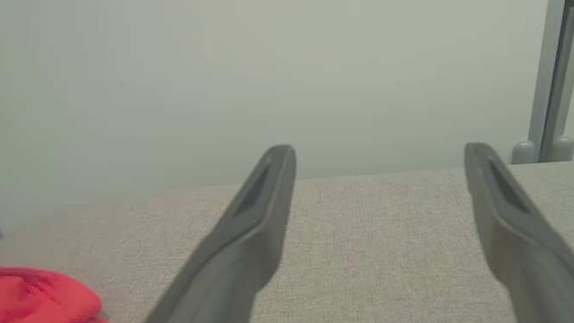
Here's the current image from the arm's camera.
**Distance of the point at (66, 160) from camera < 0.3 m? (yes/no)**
No.

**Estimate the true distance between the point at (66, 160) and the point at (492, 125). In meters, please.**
~0.707 m

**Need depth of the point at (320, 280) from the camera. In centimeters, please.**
It's about 31.8 cm away.

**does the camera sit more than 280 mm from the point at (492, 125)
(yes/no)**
Yes.

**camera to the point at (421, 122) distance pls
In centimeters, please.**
Depth: 68.9 cm.

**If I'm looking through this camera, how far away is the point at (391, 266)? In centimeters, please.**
Estimated at 31.6 cm.

